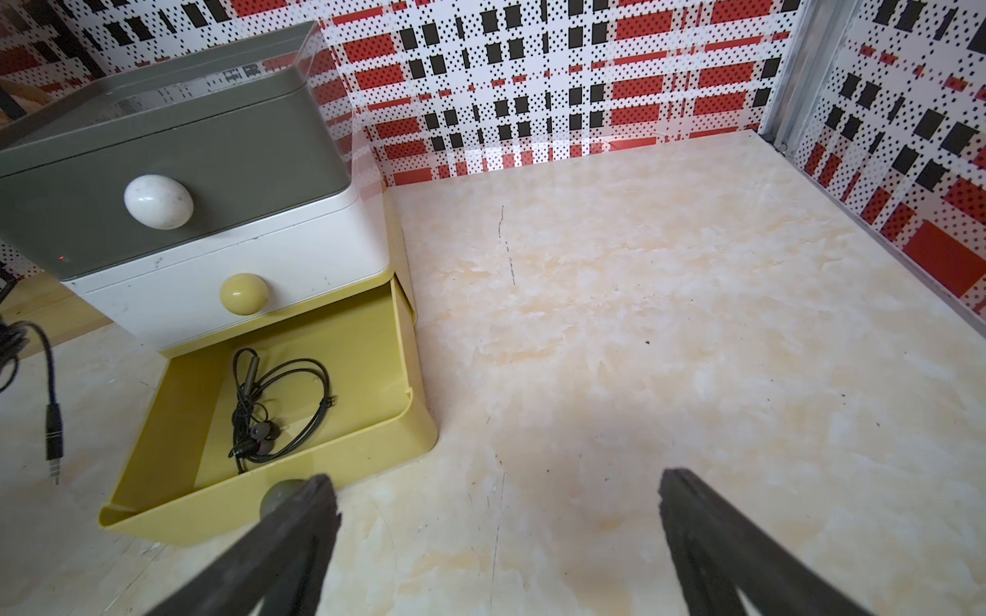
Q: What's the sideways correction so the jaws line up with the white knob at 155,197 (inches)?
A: From here, 7.6 inches to the left.
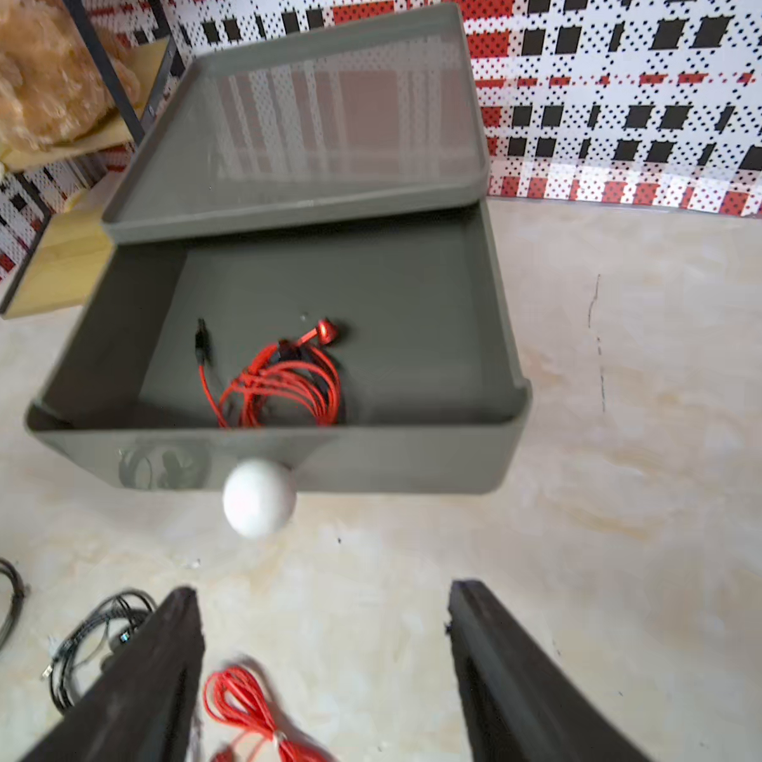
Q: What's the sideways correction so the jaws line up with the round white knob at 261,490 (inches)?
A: From here, 0.9 inches to the left.
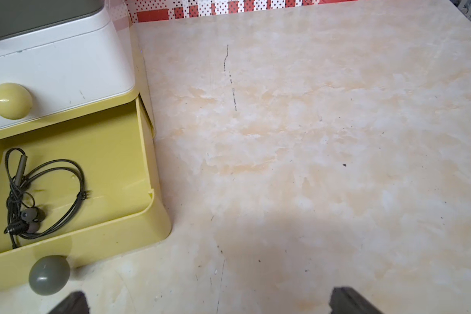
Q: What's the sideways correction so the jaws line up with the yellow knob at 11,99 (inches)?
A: From here, 6.5 inches to the left.
